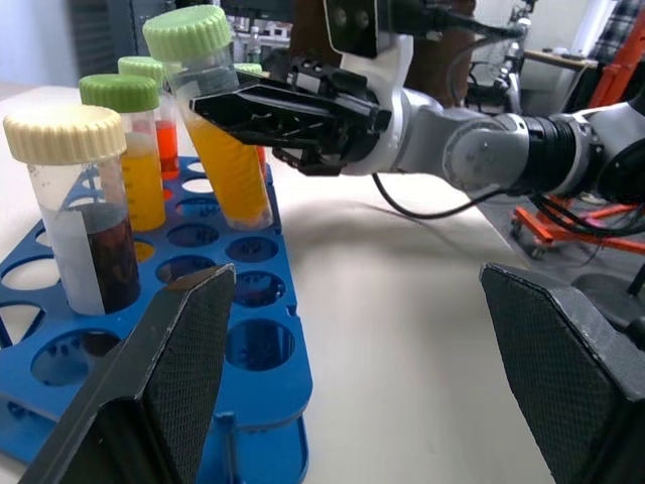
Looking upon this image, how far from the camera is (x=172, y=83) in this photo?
183 mm

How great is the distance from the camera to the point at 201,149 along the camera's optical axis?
0.206m

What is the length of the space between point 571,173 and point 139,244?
1.012ft

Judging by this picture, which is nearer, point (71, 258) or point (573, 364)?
point (573, 364)

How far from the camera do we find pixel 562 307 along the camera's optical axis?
0.071m

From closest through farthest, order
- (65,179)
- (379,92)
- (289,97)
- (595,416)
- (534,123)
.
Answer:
1. (595,416)
2. (65,179)
3. (289,97)
4. (379,92)
5. (534,123)

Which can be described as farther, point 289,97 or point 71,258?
point 289,97

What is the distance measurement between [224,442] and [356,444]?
6.8 centimetres

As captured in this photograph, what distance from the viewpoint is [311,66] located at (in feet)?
0.752

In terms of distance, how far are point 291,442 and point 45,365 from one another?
0.322ft

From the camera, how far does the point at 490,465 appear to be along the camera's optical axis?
0.170m

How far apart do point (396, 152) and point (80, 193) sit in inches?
7.62

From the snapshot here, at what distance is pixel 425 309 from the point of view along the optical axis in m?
0.258

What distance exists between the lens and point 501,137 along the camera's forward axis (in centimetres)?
28.5

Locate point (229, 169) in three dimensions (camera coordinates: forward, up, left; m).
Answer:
(0.211, 0.039, 0.050)

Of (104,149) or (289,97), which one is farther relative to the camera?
(289,97)

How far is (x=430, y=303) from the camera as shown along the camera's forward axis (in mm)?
264

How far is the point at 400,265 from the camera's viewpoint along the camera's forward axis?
0.986ft

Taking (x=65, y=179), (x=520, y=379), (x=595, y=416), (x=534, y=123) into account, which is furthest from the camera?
(x=534, y=123)

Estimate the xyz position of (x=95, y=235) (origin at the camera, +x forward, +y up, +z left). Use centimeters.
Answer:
(14.3, 0.3, 8.2)

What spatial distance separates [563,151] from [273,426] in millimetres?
290

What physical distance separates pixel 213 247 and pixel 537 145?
0.243 metres

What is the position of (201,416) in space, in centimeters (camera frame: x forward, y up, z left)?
(7.7, -3.4, 2.4)
